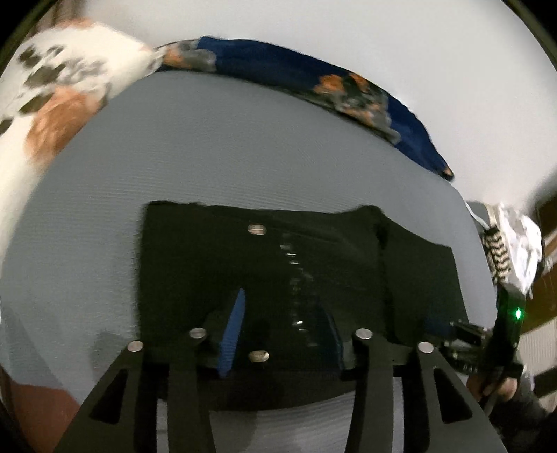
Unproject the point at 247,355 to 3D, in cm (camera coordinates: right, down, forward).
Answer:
(-2.4, 9.9, 14.5)

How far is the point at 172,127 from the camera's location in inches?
10.89

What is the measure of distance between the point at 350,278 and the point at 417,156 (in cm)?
54.7

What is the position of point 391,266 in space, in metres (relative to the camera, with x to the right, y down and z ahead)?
(0.158, 0.055, 0.269)

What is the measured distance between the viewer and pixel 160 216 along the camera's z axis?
6.57 inches

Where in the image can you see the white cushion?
(65, 79)

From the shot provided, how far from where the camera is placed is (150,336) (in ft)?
0.398

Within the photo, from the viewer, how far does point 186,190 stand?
0.230m

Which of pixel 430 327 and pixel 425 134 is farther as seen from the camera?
pixel 425 134

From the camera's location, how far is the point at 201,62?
373mm

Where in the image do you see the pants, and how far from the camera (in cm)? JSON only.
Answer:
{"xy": [296, 272], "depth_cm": 19.5}

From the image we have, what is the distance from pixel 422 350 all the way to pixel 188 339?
0.091 m

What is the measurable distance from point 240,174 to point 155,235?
0.470ft

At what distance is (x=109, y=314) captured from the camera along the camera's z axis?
135mm

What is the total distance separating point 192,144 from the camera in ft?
0.888

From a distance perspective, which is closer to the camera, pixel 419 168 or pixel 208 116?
pixel 208 116

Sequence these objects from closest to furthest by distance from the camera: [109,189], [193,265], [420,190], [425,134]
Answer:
1. [193,265]
2. [109,189]
3. [420,190]
4. [425,134]

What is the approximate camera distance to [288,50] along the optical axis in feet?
1.269

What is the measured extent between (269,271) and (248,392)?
0.106 metres
